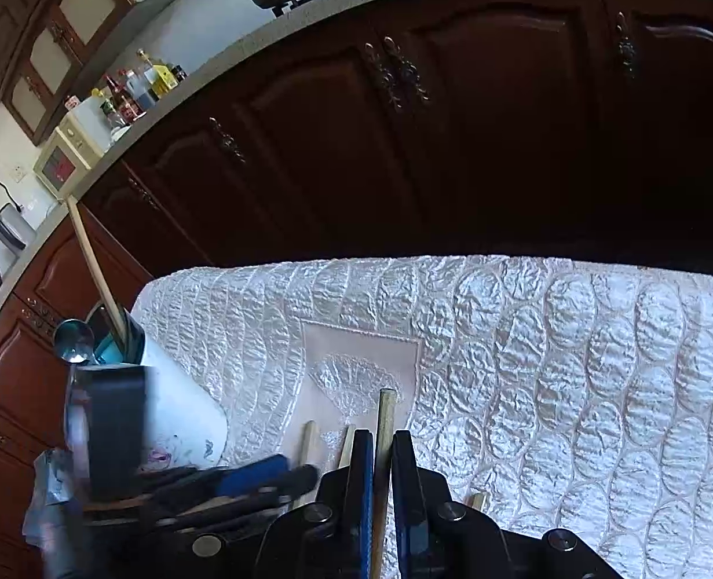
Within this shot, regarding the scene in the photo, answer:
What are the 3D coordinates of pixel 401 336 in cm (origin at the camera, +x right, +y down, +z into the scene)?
(2.9, 3.0, 23.1)

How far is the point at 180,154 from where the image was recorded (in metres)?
0.821

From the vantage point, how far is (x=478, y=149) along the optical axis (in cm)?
64.5

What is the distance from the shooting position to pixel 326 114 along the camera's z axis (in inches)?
26.60

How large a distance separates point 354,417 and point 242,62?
710 millimetres

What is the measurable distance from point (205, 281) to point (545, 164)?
639 mm

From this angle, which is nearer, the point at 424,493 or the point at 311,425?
the point at 424,493

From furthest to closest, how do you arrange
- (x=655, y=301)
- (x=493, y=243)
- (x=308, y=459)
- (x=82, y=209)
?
1. (x=82, y=209)
2. (x=493, y=243)
3. (x=308, y=459)
4. (x=655, y=301)

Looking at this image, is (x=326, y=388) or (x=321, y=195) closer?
(x=326, y=388)

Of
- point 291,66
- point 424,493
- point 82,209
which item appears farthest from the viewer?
point 82,209

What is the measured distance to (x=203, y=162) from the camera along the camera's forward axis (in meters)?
0.833

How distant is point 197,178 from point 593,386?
980 mm

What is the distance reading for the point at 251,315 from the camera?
310 mm

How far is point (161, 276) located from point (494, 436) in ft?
4.670

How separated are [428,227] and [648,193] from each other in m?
0.526

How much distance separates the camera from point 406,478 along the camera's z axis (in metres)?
0.080

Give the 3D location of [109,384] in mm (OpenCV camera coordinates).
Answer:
(-93, 31, 107)

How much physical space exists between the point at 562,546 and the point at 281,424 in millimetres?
237

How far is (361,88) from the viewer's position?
0.612 meters

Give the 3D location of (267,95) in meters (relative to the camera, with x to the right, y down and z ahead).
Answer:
(-0.188, -0.417, 0.662)

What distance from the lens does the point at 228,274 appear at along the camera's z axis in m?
0.347

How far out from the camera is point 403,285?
0.234 m

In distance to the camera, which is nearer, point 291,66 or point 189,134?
point 291,66
